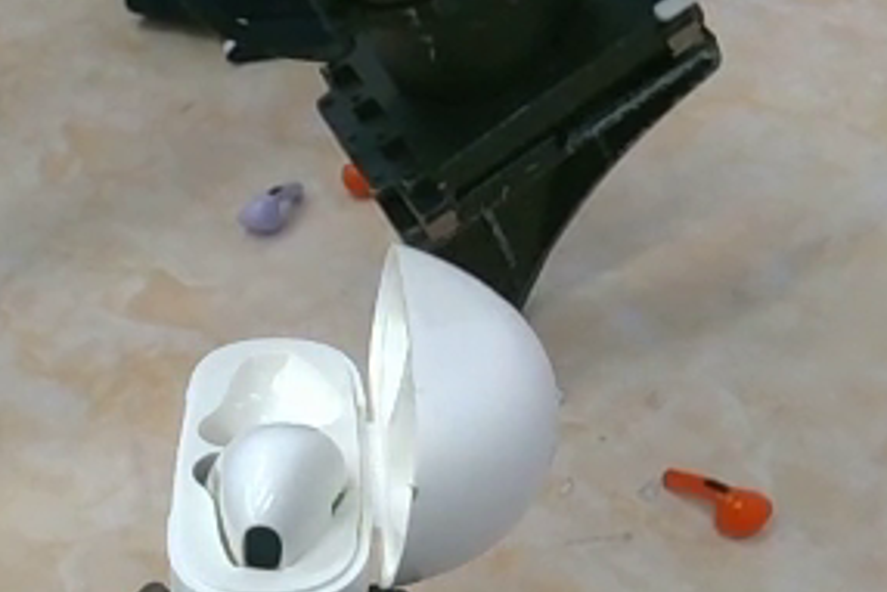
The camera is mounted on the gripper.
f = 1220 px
1. open gripper how much for the white earbud at (280, 475)? Use a full sentence.
From the image, the width of the white earbud at (280, 475) is estimated at 12 millimetres.
2. What is the direct line distance between the white earbud at (280, 475) and the white charging case at (454, 413)? Use a full sentence.
The estimated distance from the white charging case at (454, 413) to the white earbud at (280, 475) is 18 millimetres.
